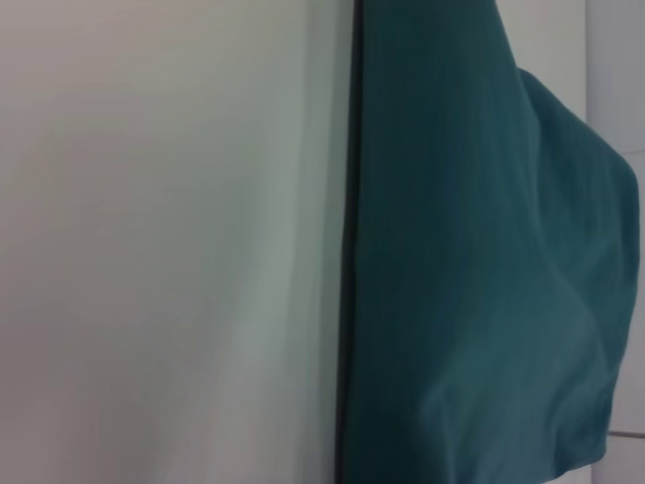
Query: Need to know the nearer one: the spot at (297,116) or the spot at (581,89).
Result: the spot at (297,116)
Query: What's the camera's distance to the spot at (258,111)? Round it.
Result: 17 cm
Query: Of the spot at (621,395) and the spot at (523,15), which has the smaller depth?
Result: the spot at (523,15)
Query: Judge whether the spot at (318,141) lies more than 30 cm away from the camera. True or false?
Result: false
